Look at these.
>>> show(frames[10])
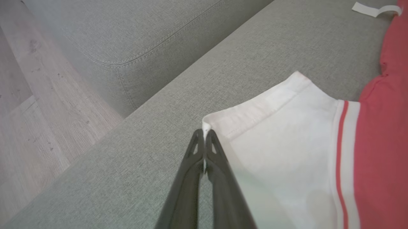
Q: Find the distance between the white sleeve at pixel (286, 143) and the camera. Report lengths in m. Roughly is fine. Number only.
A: 0.14
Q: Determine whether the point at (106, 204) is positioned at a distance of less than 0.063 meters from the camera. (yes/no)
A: no
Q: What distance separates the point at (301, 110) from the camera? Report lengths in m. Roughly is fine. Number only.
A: 0.15
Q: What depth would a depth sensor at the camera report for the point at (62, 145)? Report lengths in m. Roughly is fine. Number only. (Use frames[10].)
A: 0.56
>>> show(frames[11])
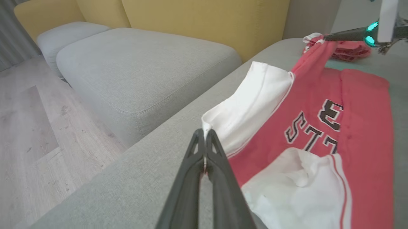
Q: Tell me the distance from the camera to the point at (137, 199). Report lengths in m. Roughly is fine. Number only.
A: 0.21
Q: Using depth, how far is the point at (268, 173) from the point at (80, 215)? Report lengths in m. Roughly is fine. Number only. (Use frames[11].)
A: 0.27
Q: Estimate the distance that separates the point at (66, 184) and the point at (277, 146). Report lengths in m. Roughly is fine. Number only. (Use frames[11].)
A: 0.87
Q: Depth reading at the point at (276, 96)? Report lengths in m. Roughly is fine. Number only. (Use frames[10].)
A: 0.16
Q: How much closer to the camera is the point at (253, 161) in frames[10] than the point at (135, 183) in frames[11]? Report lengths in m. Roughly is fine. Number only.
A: 0.10
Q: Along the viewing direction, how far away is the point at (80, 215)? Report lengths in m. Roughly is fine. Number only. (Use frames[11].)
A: 0.21
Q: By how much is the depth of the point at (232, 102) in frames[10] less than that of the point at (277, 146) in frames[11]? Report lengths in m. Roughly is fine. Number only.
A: 0.06
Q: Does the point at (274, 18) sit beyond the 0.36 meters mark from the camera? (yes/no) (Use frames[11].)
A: yes
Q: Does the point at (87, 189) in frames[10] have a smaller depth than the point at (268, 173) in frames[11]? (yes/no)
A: yes
